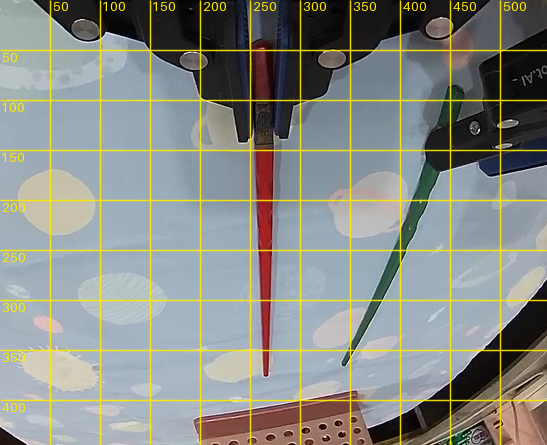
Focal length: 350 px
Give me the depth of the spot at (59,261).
14.8 cm

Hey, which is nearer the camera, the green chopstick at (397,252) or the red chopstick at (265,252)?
the red chopstick

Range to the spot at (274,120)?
11.1 cm

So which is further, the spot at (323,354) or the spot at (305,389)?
the spot at (305,389)

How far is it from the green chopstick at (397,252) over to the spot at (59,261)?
18.7 cm

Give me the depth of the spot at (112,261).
15.7 cm

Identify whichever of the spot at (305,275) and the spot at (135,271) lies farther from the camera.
the spot at (305,275)

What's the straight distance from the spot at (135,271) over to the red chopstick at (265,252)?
6.6 cm

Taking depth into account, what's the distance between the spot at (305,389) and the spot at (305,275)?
17.8 cm

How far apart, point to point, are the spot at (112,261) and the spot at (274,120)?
10.5 cm

